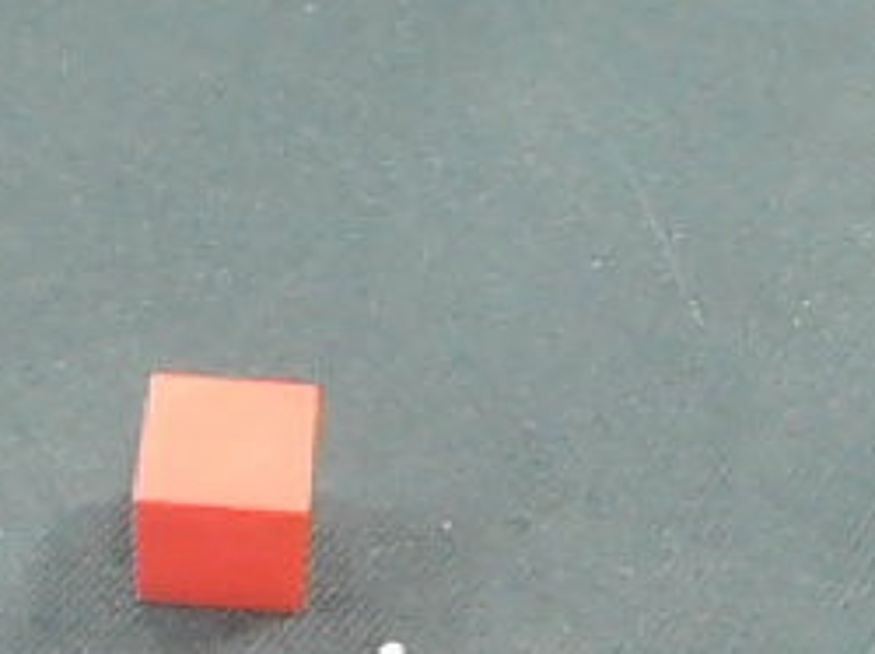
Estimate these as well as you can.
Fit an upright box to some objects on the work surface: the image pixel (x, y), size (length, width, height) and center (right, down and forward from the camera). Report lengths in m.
red cube: [225, 470]; [0.035, 0.034, 0.033]; [-0.042, 0.035, 0.342] m

